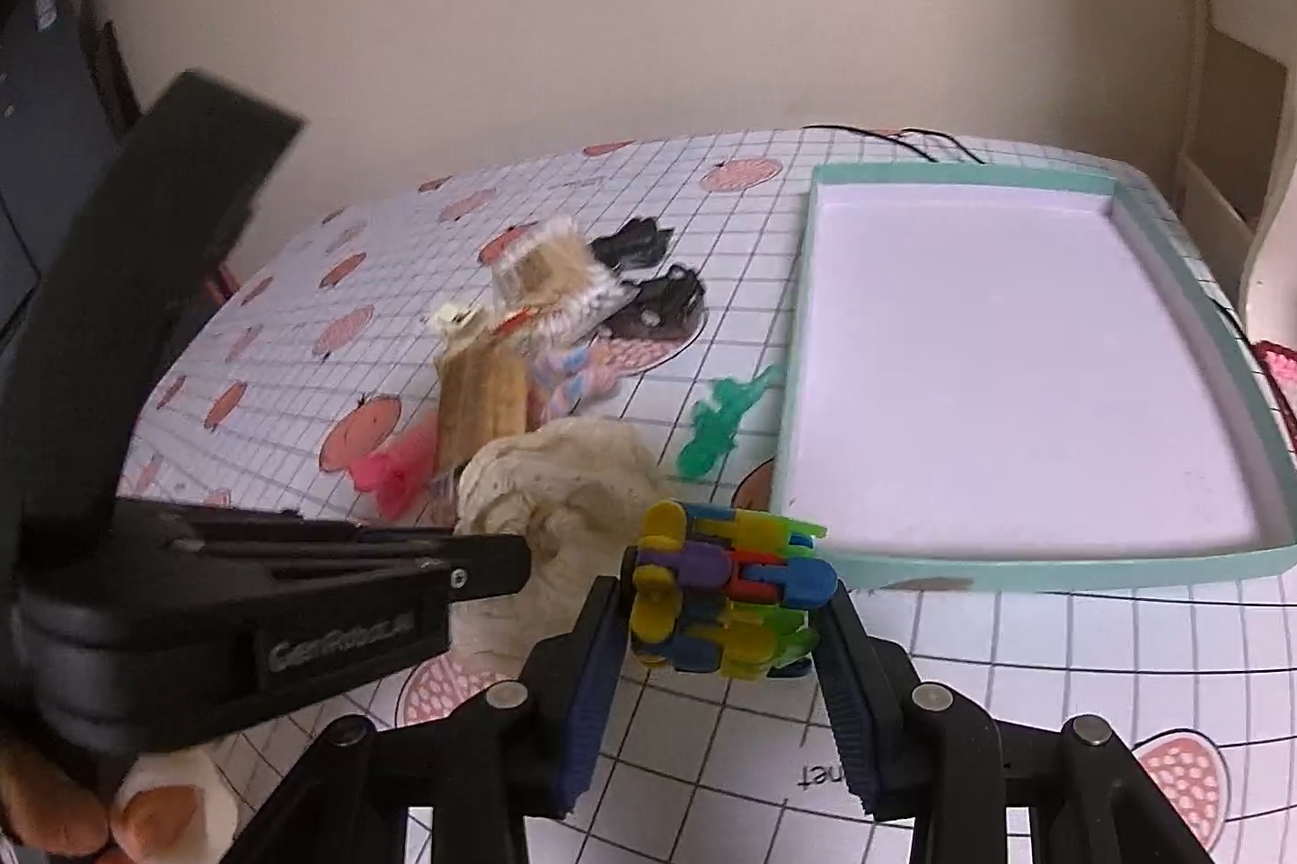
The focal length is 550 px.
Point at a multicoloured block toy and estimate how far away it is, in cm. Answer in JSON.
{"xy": [725, 585], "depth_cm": 10.4}
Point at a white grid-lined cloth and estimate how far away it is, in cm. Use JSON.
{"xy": [719, 849], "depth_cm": 13.9}
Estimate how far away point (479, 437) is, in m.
0.216
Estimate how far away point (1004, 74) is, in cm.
41.1
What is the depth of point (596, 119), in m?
0.615
